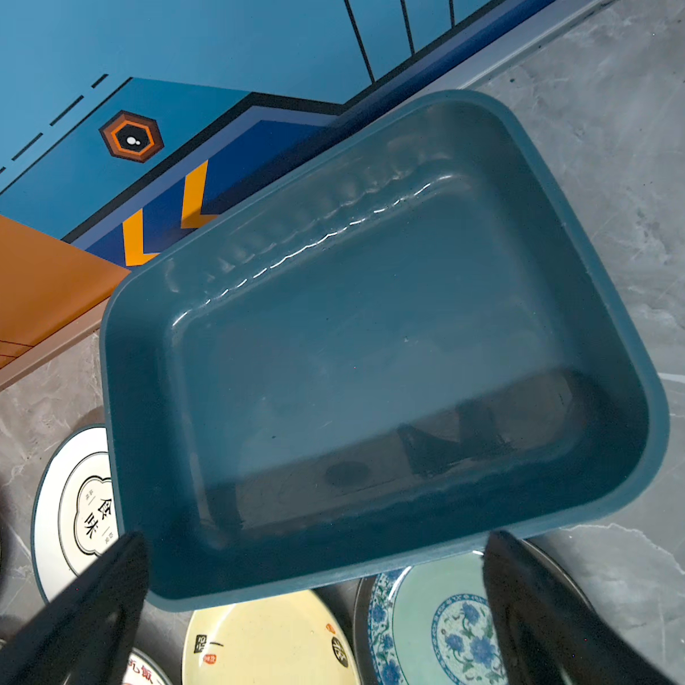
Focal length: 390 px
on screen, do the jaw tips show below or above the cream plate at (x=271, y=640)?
The jaw tips appear above the cream plate at (x=271, y=640) in the photo.
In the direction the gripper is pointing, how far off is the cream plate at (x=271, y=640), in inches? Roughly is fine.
4 inches more.
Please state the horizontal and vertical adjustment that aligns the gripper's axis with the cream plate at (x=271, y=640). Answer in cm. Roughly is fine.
You'd move 3 centimetres left and 25 centimetres down.
